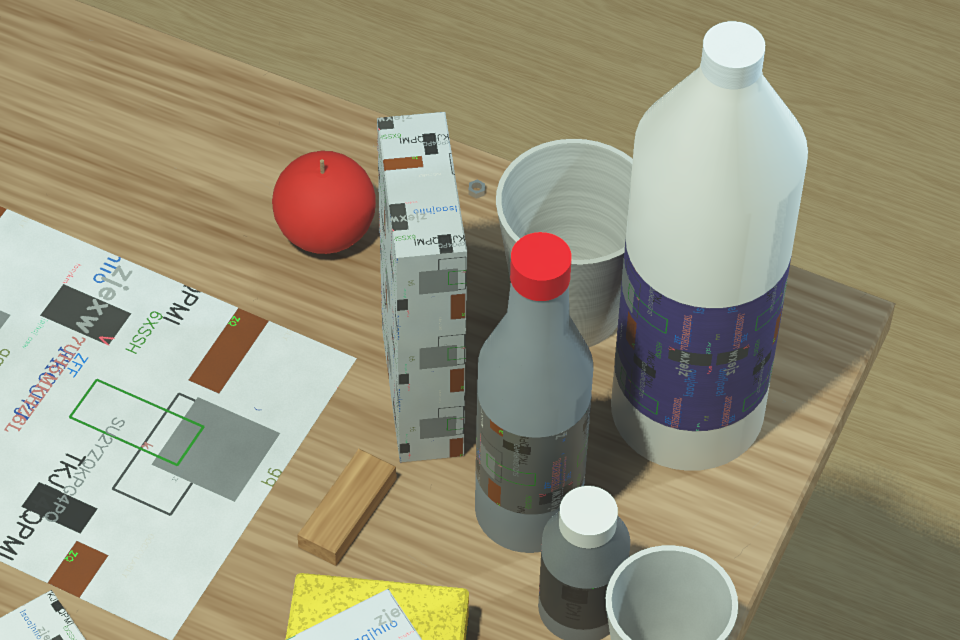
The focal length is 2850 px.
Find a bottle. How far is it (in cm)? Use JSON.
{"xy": [707, 258], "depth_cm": 144.6}
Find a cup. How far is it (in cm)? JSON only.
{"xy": [578, 212], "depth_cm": 165.4}
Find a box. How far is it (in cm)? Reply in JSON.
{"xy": [422, 285], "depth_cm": 147.3}
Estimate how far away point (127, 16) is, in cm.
303.5
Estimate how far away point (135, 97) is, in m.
1.761
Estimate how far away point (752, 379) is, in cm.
155.0
